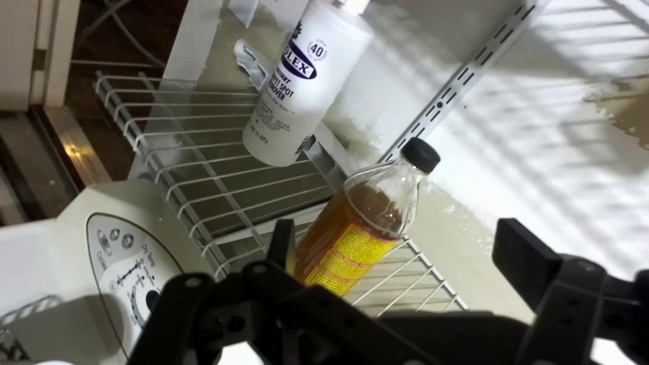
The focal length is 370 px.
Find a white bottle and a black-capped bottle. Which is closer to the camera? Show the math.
White bottle: at (303, 91), depth ≈ 41.3 cm
Black-capped bottle: at (360, 230), depth ≈ 30.3 cm
Depths: 30.3 < 41.3
Closer to the camera: black-capped bottle
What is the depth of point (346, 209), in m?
0.31
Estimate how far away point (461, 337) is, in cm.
8.8
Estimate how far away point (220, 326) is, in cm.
11.2
